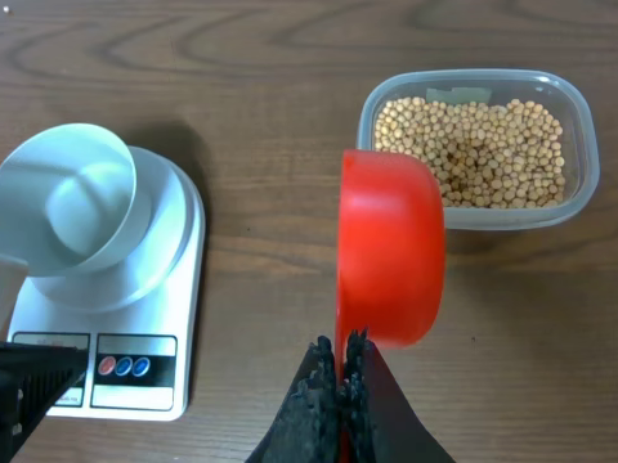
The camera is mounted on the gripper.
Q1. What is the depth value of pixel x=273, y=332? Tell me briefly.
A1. About 33.7 cm from the camera.

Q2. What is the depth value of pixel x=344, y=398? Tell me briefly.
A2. About 7.5 cm from the camera.

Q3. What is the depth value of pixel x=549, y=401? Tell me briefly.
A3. About 29.0 cm from the camera.

